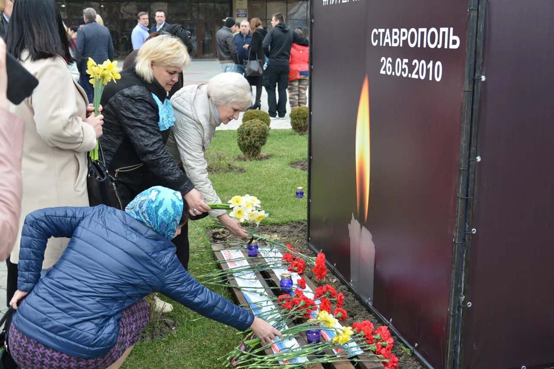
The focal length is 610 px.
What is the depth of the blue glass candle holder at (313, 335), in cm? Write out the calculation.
Edges: (306, 335), (321, 335)
True size ≈ 7.8 cm
Size in the image = 321 − 306 = 15 px
Distance from the camera = focal length × true size ÷ size in the image = 610 × 7.8 ÷ 15 = 317.2 cm
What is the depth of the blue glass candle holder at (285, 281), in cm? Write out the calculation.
Edges: (286, 272), (286, 293)
True size ≈ 13.2 cm
Size in the image = 293 − 272 = 21 px
Distance from the camera = focal length × true size ÷ size in the image = 610 × 13.2 ÷ 21 = 383.4 cm
